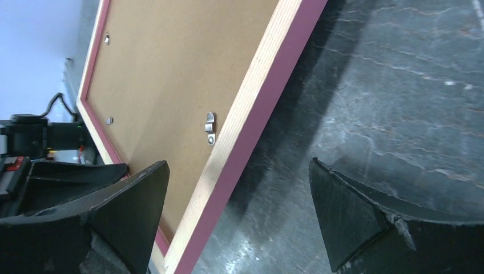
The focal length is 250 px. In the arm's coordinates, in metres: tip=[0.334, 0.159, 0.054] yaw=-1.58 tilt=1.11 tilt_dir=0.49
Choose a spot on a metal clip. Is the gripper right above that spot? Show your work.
Metal clip: at (210, 116)
Going straight down, the gripper lands at: (243, 165)
Offset right in the picture: about -0.040 m
Offset up in the picture: about 0.034 m
Picture right, in the arm's axes = (cos(yaw), sin(yaw)) = (cos(-1.58), sin(-1.58)) = (-0.009, -1.000)
Picture up, in the arm's axes = (-sin(yaw), cos(yaw)) = (1.000, -0.009)
Move = offset right * picture right + offset up * picture up = -0.040 * (-0.009, -1.000) + 0.034 * (1.000, -0.009) = (0.034, 0.040) m
New position = tip + move = (0.334, 0.159) + (0.034, 0.040) = (0.368, 0.199) m
Length of the move = sqrt(0.034^2 + 0.040^2) = 0.052 m
Lined up (within 0.02 m)? 0.052 >= 0.02, so no
